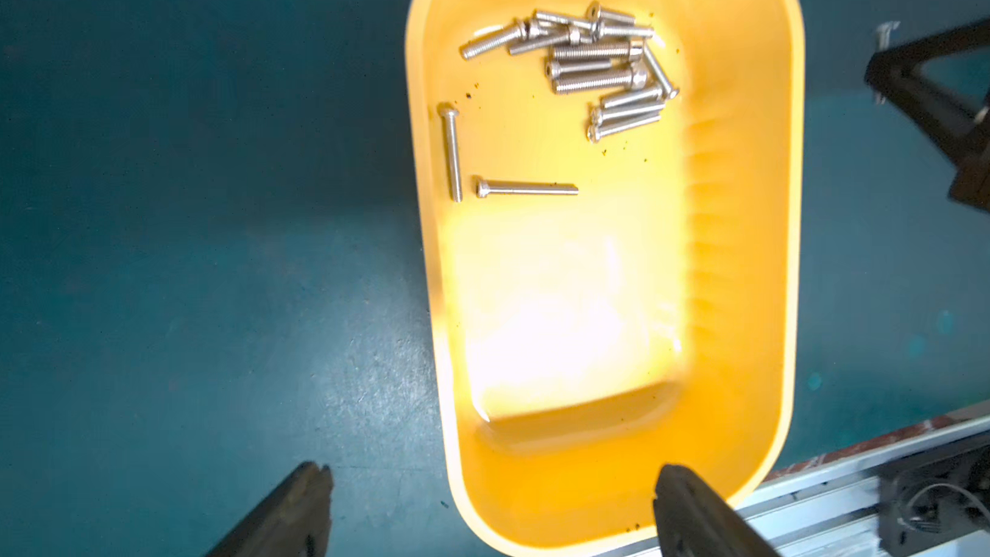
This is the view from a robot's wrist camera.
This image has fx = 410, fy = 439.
Getting the TCP in line with the short screw located at (x=619, y=77) takes 2.6in right and 2.8in up.
The left-right offset of the yellow storage box located at (x=616, y=301) with respect to the end effector is 2.7in right.
The short screw located at (x=619, y=77) lies at roughly 8.4in from the camera.
The yellow storage box located at (x=616, y=301) is at a depth of 9.2in.
